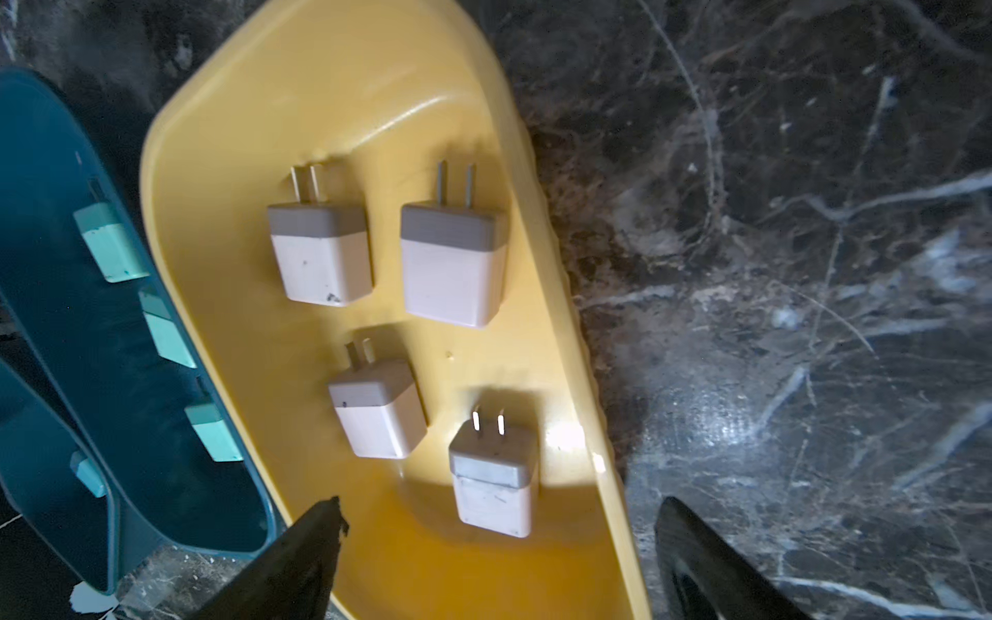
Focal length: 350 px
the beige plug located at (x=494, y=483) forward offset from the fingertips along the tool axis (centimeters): 5.5
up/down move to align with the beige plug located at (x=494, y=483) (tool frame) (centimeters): down by 5.6
